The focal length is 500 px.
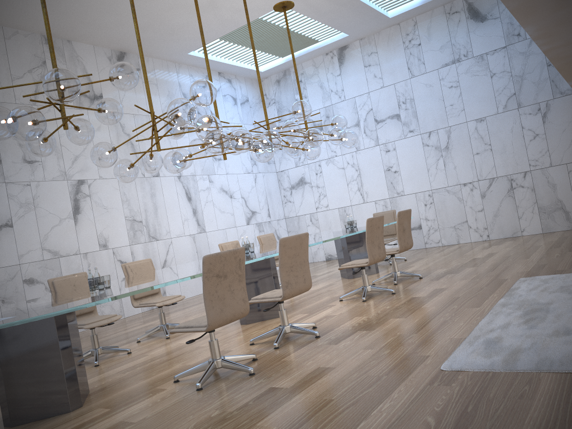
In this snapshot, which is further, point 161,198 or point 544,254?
point 161,198

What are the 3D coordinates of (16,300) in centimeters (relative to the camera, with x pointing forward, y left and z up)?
(731, 397, -127)

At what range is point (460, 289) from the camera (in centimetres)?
570

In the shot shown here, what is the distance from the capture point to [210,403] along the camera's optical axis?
3394 millimetres

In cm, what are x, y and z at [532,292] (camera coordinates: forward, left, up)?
(477, -237, -75)

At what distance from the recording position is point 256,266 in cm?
605

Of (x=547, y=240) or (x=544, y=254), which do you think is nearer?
(x=544, y=254)

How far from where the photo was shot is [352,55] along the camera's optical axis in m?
11.6

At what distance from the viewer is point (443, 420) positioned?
2.48 metres

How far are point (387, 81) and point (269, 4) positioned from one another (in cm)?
360

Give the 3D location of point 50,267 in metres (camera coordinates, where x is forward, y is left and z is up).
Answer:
(7.80, 3.71, -0.83)

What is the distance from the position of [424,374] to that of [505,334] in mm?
858

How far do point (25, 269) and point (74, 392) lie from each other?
4340 mm

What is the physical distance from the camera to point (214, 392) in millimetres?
3623

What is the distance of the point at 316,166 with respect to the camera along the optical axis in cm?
1247

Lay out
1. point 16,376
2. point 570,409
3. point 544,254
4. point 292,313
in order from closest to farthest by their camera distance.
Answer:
point 570,409, point 16,376, point 292,313, point 544,254

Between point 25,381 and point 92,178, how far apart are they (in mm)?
5469

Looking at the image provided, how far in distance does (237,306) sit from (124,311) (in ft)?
17.8

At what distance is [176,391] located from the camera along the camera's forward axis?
3806mm

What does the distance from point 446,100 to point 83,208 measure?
752 centimetres

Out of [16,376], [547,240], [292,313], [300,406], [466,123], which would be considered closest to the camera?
[300,406]

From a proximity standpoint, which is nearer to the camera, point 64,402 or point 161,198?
point 64,402

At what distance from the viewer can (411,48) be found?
1082 centimetres
